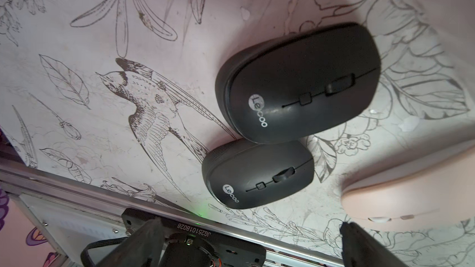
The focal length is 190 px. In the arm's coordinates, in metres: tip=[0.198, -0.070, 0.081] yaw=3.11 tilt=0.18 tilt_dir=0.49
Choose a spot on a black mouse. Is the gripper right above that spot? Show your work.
Black mouse: at (252, 174)
Where the gripper would land: (264, 157)
Gap right in the image ≈ -0.008 m
Gap up in the image ≈ -0.013 m
Image right, in the arm's axes = (cos(yaw), sin(yaw)) = (cos(3.11), sin(3.11)) = (-1.000, 0.032)
Image up, in the arm's axes = (-sin(yaw), cos(yaw)) = (-0.032, -1.000)
Move = gap right × image right + gap up × image up = -0.008 × (-1.000, 0.032) + (-0.013) × (-0.032, -1.000) = (0.008, 0.013) m
New position = tip + move = (0.198, -0.070) + (0.008, 0.013) = (0.206, -0.057) m
Length of the move = √(0.008² + 0.013²) = 0.015 m
Lined up (within 0.02 m)? 0.015 < 0.02, so yes
